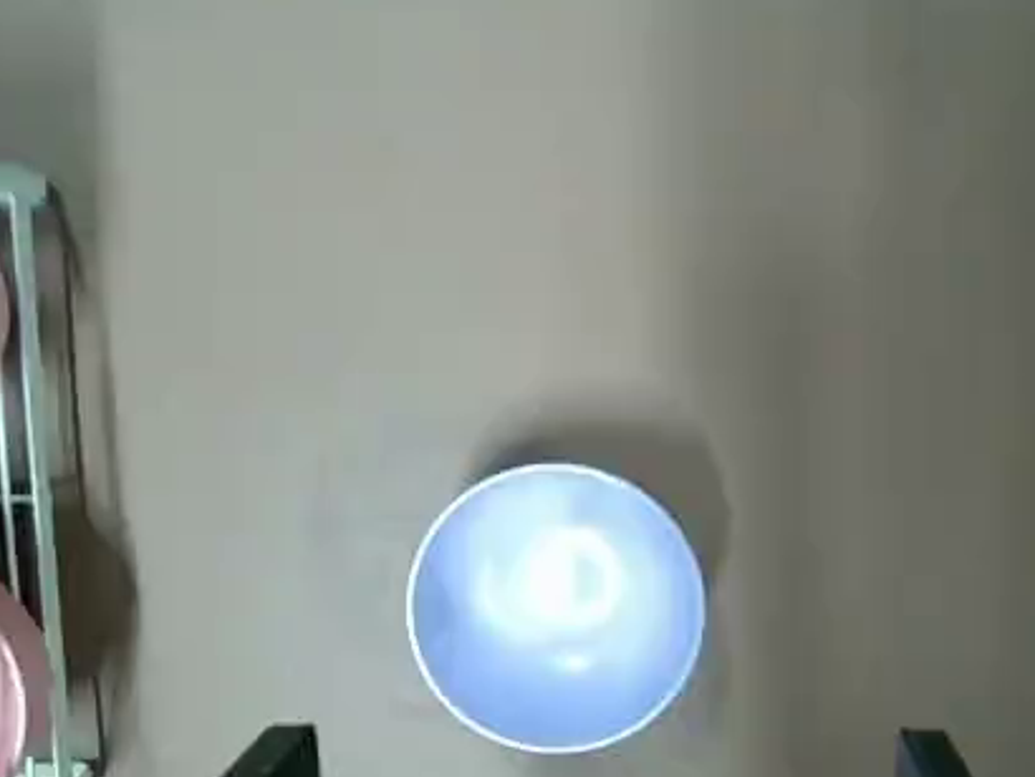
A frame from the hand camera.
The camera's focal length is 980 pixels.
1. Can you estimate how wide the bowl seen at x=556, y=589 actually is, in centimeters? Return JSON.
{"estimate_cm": 14.1}
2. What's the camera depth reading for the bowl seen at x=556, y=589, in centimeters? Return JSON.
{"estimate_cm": 49.8}
